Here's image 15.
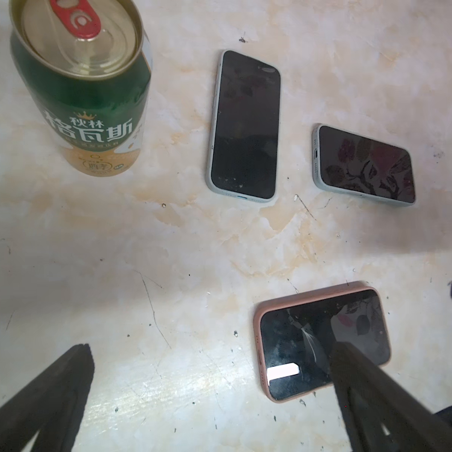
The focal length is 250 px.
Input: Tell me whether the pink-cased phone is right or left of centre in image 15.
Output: right
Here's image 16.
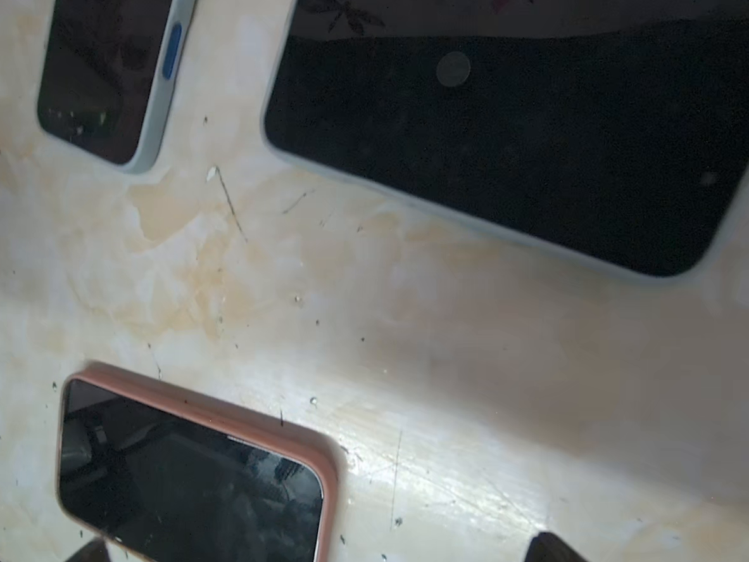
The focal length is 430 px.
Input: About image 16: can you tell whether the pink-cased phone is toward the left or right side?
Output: left
